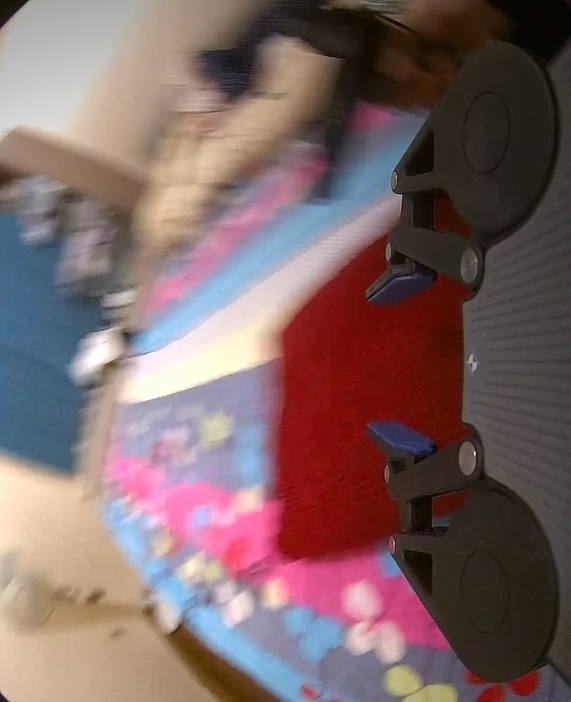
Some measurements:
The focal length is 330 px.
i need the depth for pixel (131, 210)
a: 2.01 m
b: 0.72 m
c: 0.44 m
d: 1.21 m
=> a: 2.01 m
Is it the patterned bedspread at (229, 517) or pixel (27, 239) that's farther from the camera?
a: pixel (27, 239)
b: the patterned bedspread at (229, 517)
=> a: pixel (27, 239)
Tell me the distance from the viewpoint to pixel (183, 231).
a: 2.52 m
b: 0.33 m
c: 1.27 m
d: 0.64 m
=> c: 1.27 m
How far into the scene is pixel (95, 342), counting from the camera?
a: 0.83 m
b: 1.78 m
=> b: 1.78 m
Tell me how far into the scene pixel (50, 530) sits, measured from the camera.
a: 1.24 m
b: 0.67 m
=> a: 1.24 m
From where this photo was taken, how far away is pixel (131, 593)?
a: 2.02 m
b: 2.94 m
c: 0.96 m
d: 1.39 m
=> d: 1.39 m
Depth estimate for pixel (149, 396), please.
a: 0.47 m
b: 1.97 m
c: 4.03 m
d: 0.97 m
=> d: 0.97 m
